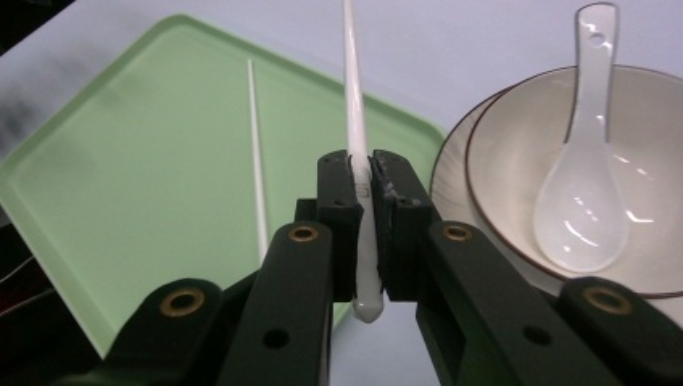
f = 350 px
the depth at the surface at (414, 98)? I need it in mm.
279 mm
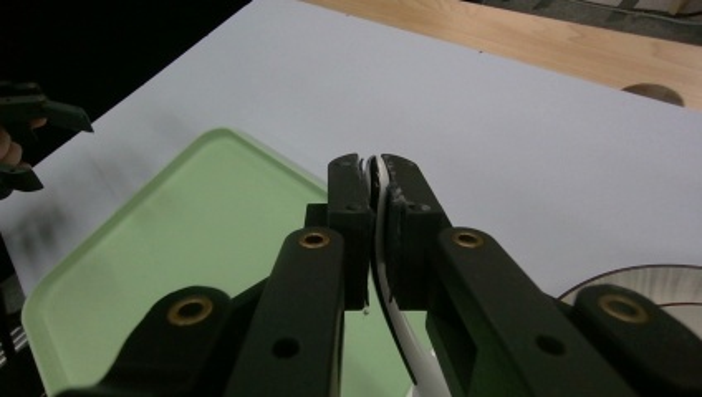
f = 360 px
the depth at the surface at (156, 166)? I need it in mm.
425 mm
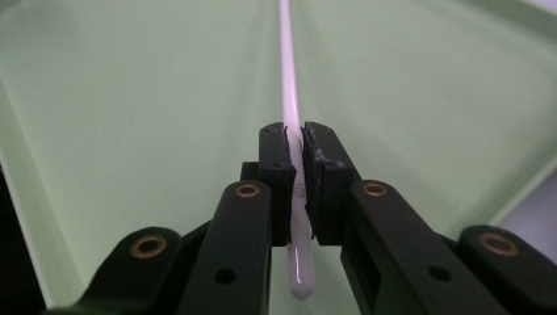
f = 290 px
the depth at the surface at (55, 141)? I need it in mm.
183 mm
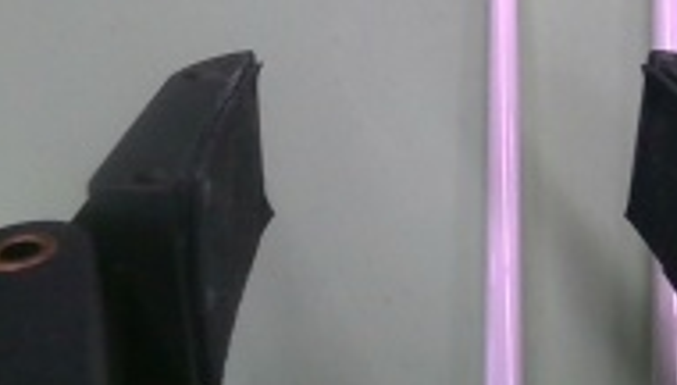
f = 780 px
the depth at the surface at (276, 90)? I need it in mm.
180 mm
